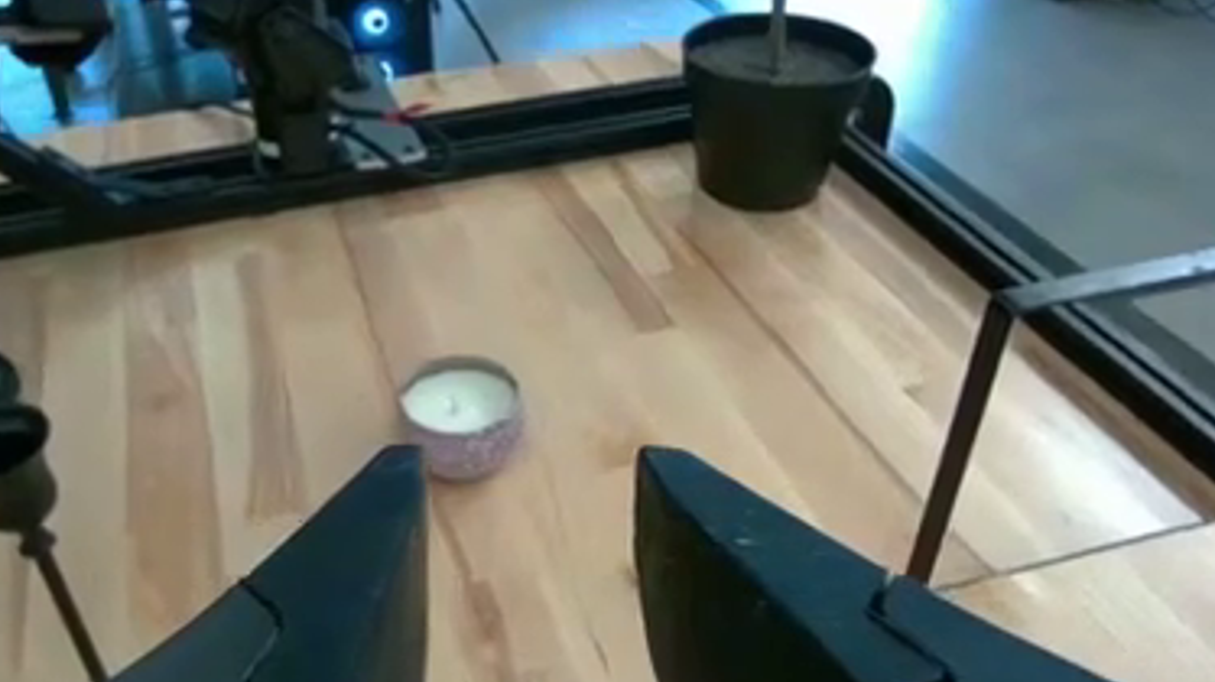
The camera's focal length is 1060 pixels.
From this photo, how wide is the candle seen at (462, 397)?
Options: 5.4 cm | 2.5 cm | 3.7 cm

5.4 cm

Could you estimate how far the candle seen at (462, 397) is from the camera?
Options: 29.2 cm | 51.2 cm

51.2 cm

